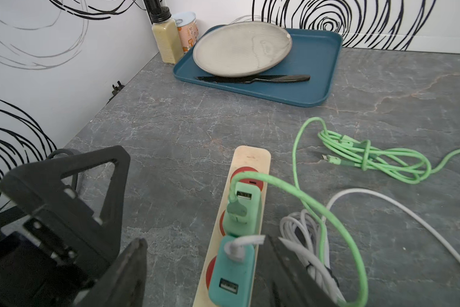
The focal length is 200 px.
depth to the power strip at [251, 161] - 24.4 centimeters
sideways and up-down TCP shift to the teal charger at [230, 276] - right: 1.6 centimeters, down: 5.1 centimeters
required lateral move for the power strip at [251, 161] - right
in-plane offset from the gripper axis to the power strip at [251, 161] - right: 5.4 centimeters, down: 5.0 centimeters
